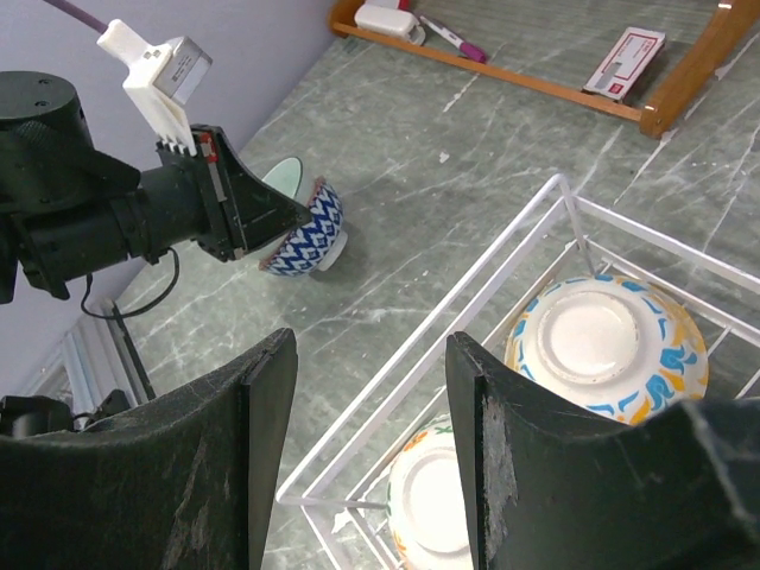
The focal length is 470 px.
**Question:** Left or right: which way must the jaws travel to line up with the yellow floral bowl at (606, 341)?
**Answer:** Right

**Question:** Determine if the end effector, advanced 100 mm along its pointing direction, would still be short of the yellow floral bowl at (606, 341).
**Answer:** No

